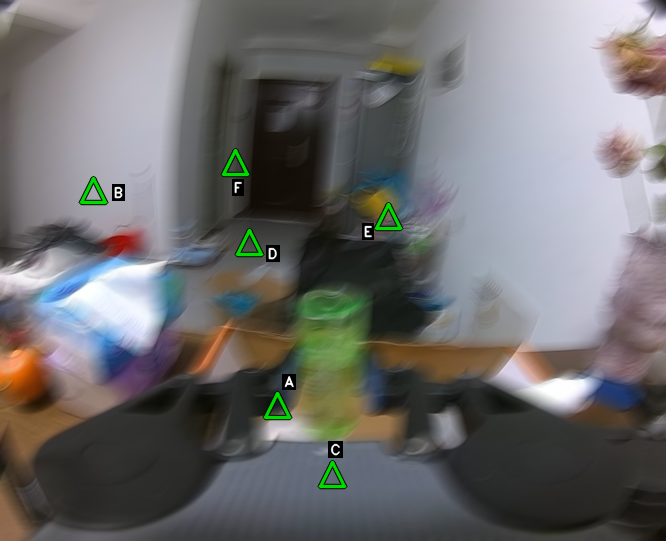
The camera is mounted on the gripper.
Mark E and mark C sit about 232 cm from each other.
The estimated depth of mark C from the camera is 5 cm.
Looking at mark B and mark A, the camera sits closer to mark A.
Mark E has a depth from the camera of 227 cm.
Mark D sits 325 cm from the camera.
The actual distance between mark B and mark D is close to 175 cm.
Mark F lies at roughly 390 cm from the camera.
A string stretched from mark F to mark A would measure 433 cm.
